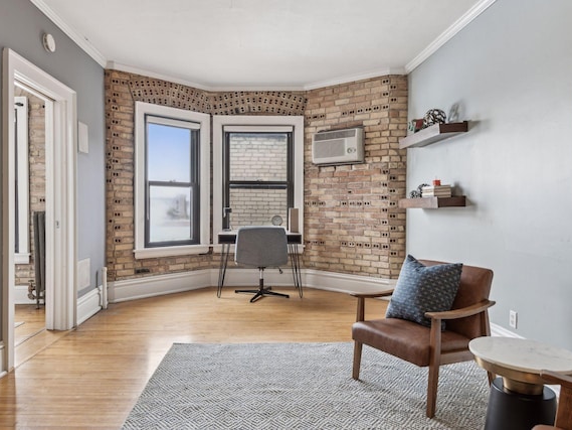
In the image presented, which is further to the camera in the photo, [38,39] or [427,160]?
[427,160]

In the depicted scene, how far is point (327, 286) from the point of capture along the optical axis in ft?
17.5

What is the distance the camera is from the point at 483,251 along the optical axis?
10.7 feet

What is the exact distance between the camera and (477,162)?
132 inches

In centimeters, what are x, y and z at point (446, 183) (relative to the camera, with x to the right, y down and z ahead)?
(152, -29, 385)

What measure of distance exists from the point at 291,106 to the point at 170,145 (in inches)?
66.1

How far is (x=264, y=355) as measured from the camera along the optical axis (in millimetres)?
2952

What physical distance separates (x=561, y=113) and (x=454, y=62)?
60.4 inches

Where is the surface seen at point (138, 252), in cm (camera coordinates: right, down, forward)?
(-175, 44, 472)

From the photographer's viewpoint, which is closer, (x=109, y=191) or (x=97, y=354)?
(x=97, y=354)

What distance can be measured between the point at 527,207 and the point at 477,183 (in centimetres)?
67

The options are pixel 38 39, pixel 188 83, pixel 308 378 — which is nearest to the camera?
pixel 308 378

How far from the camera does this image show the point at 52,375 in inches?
103

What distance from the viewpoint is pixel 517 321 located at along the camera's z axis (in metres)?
2.84

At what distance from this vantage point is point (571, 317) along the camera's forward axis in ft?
7.69

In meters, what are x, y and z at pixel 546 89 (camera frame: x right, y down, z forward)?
(1.62, -0.78, 2.55)

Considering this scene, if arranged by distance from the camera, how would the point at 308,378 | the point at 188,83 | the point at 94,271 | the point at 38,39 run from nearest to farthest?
the point at 308,378
the point at 38,39
the point at 94,271
the point at 188,83

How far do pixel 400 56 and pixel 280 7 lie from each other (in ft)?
5.68

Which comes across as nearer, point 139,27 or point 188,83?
point 139,27

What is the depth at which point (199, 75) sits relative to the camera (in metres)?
4.94

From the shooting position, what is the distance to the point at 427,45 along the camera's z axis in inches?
162

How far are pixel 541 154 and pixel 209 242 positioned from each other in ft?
12.8

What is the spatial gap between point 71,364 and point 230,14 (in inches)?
117
